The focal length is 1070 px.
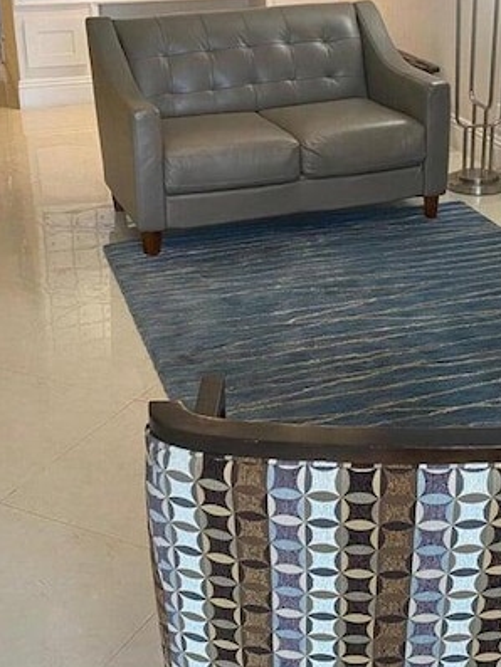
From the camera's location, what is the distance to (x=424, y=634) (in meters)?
1.52

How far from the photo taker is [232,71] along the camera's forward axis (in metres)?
4.81

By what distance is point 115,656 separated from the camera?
2271 mm

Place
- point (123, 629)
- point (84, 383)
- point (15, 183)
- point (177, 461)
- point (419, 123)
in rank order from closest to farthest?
point (177, 461) < point (123, 629) < point (84, 383) < point (419, 123) < point (15, 183)

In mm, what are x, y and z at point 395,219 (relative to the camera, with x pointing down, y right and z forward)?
(-501, 637, 4629)

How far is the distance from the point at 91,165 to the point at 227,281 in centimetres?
187

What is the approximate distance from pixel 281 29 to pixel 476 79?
1191 mm

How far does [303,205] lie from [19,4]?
311 centimetres

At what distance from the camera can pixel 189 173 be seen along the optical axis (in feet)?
13.9

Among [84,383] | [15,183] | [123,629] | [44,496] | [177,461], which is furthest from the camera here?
[15,183]

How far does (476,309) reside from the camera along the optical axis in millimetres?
3708

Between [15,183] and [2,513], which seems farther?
[15,183]

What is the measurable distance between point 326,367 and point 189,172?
1263mm

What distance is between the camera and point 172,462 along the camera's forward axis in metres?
1.42

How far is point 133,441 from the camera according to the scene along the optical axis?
301 cm

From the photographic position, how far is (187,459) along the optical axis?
1.40 metres

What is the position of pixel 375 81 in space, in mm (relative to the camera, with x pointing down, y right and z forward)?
(-1178, 584, 4888)

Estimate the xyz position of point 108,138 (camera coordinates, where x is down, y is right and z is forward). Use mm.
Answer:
(-848, -616, 4631)

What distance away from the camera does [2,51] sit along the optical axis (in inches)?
332

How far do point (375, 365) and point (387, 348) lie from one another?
0.13 m

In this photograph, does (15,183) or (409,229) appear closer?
(409,229)

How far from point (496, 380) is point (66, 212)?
2416 mm
